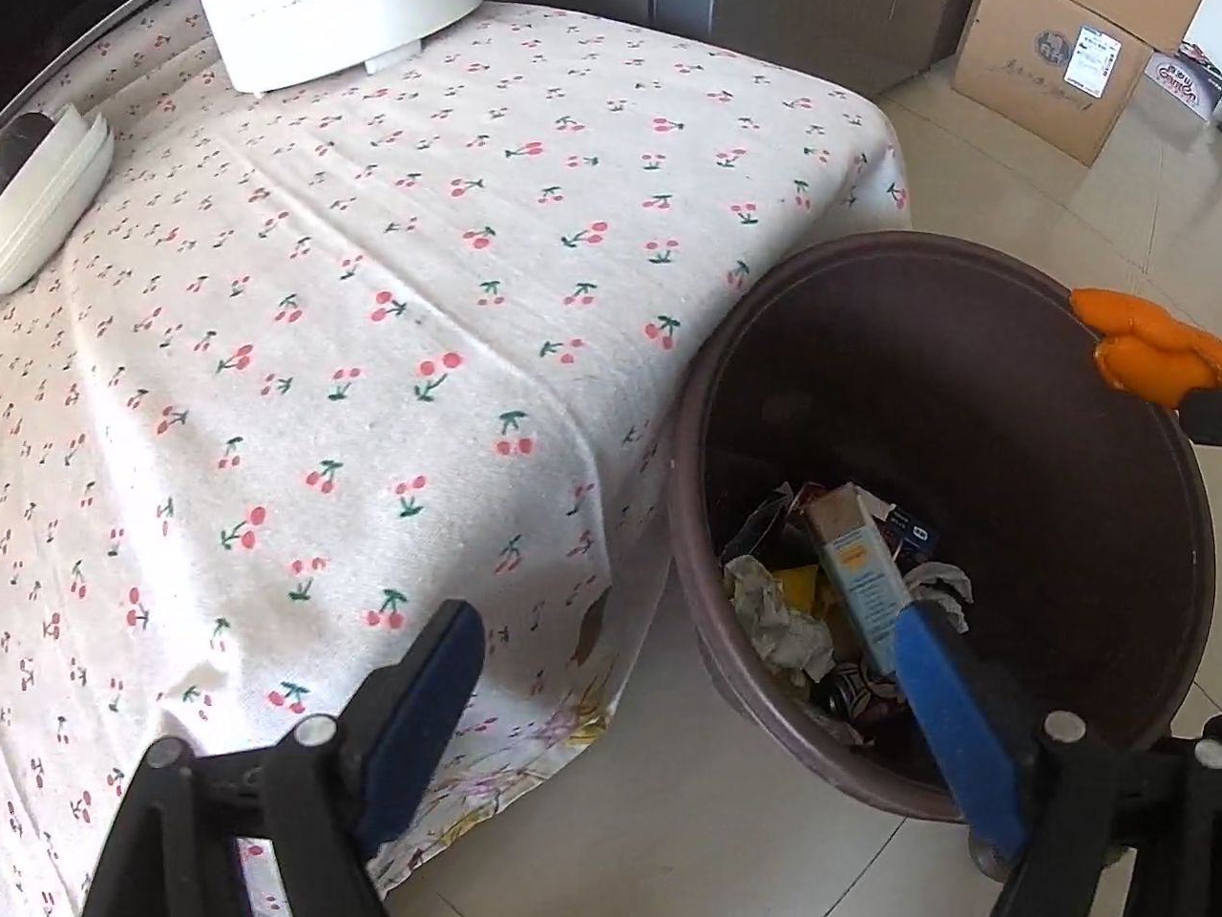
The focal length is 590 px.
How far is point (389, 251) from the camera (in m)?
0.19
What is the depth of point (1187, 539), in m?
0.20
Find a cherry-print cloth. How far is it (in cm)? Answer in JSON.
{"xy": [331, 311], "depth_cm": 17.7}
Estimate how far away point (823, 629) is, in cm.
36.1
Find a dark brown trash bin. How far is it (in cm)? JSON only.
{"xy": [1181, 541], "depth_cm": 20.3}
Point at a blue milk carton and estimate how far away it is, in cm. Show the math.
Position in the image: (856, 569)
Endpoints: (839, 592), (895, 564)
Span in the image = √((895 − 839)² + (592 − 564)²) = 63 px
True span ≈ 4.0 cm
Depth = focal length × true span ÷ span in the image = 590 × 4.0 ÷ 63 = 37.5 cm
